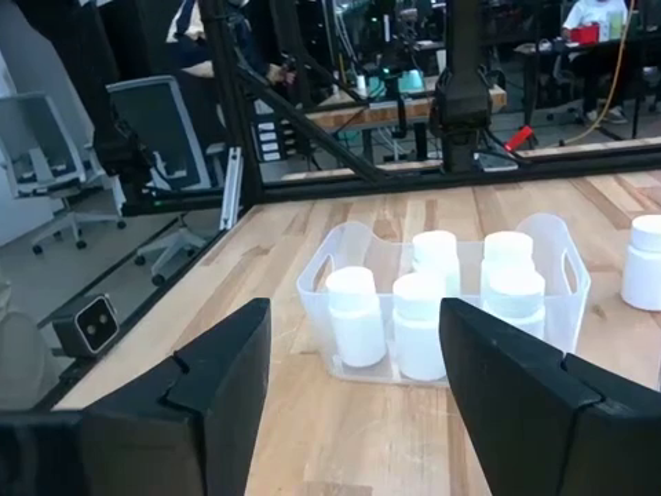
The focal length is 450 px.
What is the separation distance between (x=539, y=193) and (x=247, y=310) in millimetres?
639

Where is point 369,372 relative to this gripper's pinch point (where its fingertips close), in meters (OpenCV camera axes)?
(0.022, 0.079, 0.241)

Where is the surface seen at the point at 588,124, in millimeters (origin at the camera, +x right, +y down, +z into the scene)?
(2032, -971, 3531)

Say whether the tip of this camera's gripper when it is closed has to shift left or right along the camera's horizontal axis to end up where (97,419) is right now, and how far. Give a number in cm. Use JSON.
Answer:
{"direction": "left", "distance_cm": 3.0}

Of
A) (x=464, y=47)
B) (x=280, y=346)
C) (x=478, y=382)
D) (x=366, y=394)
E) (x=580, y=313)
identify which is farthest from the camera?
(x=464, y=47)

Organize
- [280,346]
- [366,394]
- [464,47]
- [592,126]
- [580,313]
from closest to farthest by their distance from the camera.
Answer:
[580,313], [366,394], [280,346], [464,47], [592,126]

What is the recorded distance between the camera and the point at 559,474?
2.44 inches

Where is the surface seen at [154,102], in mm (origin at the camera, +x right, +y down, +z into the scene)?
(-744, -615, 1880)

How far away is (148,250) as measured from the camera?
2767 millimetres

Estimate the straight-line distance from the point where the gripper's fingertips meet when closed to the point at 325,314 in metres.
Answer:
0.23

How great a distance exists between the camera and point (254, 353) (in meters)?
0.09

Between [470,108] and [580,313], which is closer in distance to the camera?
[580,313]

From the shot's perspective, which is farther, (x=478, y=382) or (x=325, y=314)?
(x=325, y=314)

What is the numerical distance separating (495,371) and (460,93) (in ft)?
2.13

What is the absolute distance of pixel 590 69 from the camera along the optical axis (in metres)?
3.44

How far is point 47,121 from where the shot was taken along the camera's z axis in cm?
264.7

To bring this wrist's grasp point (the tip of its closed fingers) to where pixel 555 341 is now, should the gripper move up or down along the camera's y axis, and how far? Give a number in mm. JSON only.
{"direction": "down", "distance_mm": 43}

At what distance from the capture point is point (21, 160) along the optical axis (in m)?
2.76

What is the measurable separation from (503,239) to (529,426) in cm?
24.5

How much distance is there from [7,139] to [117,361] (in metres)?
3.00

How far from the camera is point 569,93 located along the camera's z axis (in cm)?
353.1

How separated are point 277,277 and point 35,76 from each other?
3.89 meters

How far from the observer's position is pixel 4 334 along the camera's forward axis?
0.64m

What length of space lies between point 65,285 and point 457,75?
8.869ft

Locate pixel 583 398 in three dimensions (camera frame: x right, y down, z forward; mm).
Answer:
(34, 20, 61)

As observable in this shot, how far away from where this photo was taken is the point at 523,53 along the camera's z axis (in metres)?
3.41

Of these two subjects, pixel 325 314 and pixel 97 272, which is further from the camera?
pixel 97 272
